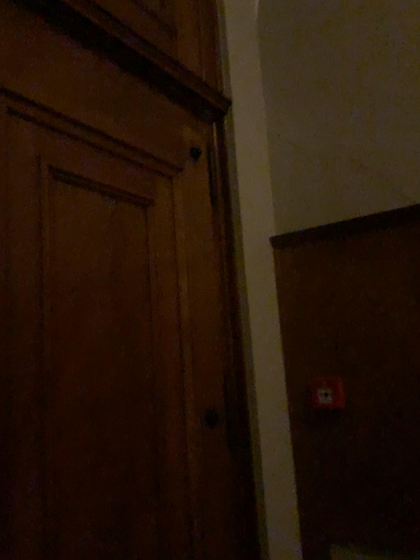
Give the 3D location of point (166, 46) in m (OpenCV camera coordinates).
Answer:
(-0.18, -0.95, 1.94)

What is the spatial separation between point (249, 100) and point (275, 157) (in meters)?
0.32

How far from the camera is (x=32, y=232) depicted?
1292 mm

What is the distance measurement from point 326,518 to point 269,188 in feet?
5.13

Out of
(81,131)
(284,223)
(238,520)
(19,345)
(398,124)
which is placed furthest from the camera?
(284,223)

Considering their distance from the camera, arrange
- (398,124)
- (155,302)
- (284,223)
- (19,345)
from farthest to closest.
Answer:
(284,223) > (398,124) > (155,302) > (19,345)

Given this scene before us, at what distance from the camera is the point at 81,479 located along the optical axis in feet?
4.31

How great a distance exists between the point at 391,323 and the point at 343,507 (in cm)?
82

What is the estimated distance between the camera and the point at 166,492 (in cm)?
158

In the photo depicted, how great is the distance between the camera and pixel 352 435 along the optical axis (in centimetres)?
203

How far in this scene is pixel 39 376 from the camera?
125 centimetres

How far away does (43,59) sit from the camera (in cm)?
141

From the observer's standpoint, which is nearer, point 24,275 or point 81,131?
point 24,275

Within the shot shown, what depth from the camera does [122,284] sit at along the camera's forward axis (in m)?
1.56

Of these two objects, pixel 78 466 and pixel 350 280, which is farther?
pixel 350 280

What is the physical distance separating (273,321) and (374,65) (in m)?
1.28

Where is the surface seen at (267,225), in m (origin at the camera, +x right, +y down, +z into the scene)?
(0.28, -0.24, 2.29)

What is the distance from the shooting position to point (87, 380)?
139 cm

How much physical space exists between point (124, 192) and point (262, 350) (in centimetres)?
95

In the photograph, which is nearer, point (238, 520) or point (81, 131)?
point (81, 131)

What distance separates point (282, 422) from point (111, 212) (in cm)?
126

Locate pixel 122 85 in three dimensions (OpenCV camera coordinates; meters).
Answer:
(-0.32, -0.69, 1.72)

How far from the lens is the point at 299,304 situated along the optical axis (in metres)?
2.24
